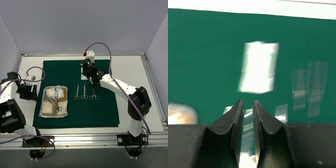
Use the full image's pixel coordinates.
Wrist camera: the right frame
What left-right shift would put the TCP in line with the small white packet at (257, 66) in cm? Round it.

right by 3 centimeters

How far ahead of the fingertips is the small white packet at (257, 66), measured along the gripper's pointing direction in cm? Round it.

18 centimeters

